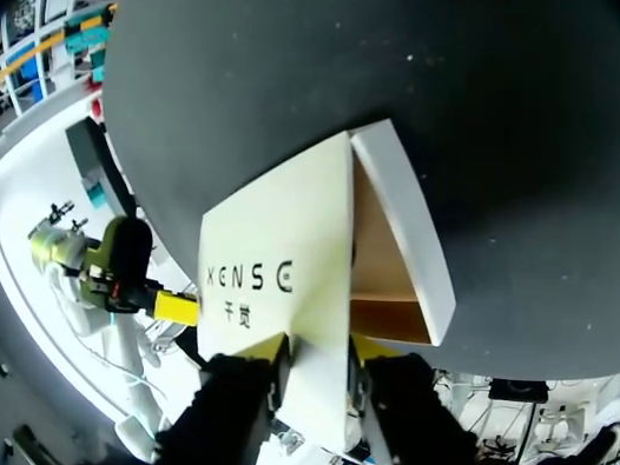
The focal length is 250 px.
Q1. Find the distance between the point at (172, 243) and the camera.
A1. 22.7 inches

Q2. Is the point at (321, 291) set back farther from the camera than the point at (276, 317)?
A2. no

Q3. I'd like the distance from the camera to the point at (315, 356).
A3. 4.0 inches

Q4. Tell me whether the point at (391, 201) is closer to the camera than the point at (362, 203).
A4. yes

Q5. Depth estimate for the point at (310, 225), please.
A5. 4.5 inches

